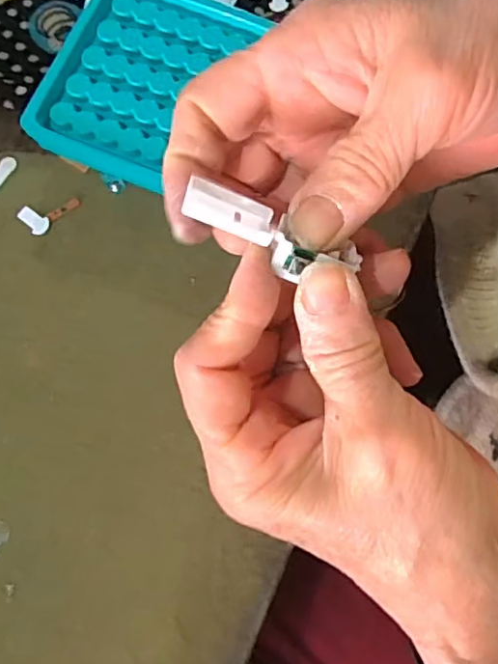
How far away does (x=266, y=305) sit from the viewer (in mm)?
171

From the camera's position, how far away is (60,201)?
29.1 cm

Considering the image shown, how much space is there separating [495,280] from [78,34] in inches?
10.24

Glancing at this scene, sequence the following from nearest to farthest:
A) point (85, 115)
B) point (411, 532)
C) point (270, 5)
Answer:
point (411, 532) → point (85, 115) → point (270, 5)

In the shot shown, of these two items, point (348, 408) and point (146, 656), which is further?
point (146, 656)

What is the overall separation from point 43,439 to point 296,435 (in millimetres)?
133

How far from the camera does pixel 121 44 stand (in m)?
0.280

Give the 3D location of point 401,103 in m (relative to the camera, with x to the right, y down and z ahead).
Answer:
(0.041, -0.061, 0.156)

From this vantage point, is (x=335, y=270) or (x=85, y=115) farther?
(x=85, y=115)

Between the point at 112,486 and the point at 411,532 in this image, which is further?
the point at 112,486

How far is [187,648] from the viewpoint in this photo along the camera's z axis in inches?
9.54

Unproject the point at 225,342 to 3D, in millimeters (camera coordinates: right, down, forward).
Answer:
(-7, 3, 172)

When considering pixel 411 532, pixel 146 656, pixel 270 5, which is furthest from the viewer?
pixel 270 5

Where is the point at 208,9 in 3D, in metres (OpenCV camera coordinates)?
(-0.019, -0.153, 0.281)

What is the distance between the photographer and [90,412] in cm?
26.0

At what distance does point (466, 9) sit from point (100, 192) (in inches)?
7.42

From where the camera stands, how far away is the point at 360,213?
17.2cm

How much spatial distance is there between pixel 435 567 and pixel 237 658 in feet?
0.390

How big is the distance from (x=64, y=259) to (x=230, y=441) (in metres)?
0.154

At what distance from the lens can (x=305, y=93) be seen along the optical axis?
17.5 centimetres

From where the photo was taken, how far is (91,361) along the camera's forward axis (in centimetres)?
26.2

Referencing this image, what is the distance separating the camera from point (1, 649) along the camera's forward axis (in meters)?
0.246

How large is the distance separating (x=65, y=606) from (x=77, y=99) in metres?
0.221
